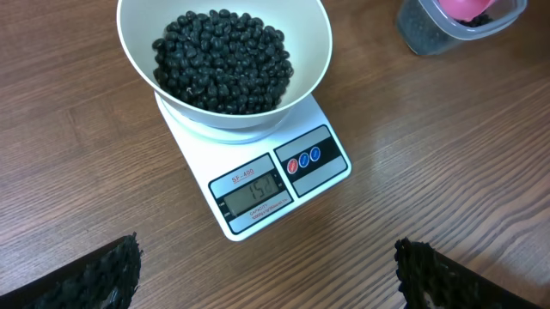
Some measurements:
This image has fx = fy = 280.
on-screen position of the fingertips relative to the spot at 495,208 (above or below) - below
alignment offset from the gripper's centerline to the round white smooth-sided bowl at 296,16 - right: 0.02 metres; up: 0.07 metres
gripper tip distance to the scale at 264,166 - 0.18 metres
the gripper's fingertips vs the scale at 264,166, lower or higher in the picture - lower
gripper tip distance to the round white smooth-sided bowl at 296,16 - 0.24 metres
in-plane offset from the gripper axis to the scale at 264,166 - left: 0.01 metres; down: 0.06 metres
